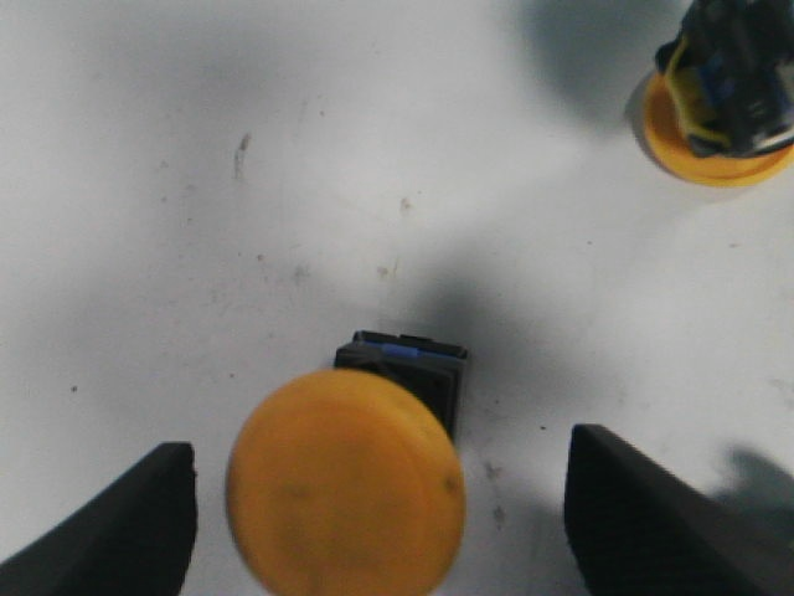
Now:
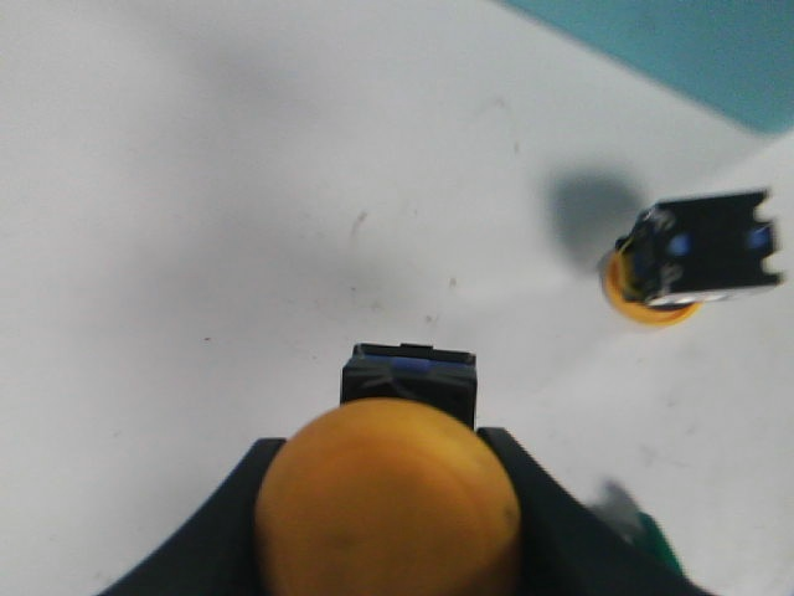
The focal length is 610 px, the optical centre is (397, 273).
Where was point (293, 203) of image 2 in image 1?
[137, 151]
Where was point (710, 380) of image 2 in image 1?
out of view
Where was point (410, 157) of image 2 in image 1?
[288, 26]
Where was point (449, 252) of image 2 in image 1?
[388, 160]
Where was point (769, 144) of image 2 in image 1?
out of view
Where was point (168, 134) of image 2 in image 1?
out of view
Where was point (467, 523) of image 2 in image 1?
moved
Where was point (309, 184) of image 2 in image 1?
[152, 116]
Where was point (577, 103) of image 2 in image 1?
out of view
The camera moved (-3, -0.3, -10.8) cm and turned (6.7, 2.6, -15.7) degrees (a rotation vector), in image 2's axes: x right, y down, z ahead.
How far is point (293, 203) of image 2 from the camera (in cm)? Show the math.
Match in image 1: (137, 151)
Lens distortion: small
With the camera's turn undone = (137, 151) rotated by (-6.7, -2.6, 15.7) degrees = (144, 153)
Disparity in x = 144 - 293 = -149 px
Pixels from centre = 144 - 397 = -253 px
Depth = (focal length * move right - pixels from centre * move ahead) / disparity = (610 * (-3) - (-253) * (-10.8)) / (-149) = (-1830 - 2732.4) / (-149) = -4562.4 / (-149) = 30.6 cm
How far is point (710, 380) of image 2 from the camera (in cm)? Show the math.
Match in image 1: out of view, so can't triangulate
Estimated depth ≈ 27.6 cm
